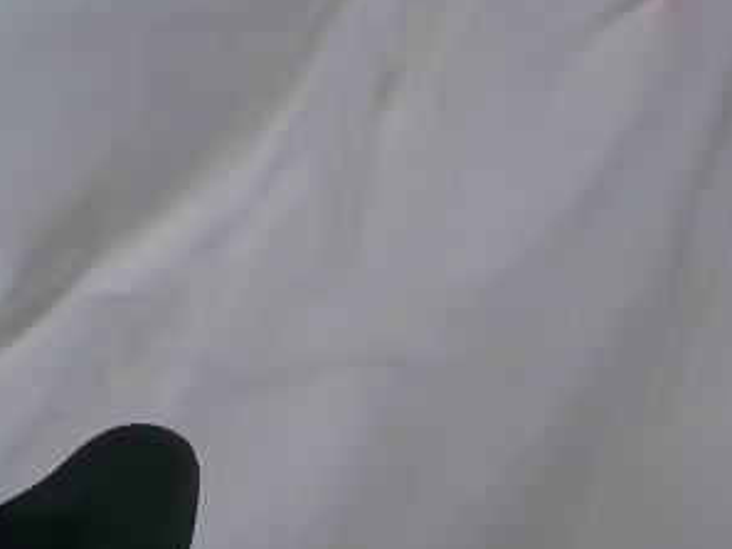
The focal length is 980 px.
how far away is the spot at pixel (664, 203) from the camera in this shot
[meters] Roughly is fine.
0.27 m
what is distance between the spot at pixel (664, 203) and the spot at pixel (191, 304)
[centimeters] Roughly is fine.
13 cm
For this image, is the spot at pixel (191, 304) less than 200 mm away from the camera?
No
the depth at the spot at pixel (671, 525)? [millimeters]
214 mm
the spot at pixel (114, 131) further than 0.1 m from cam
Yes
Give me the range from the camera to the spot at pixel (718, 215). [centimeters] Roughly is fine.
27 cm
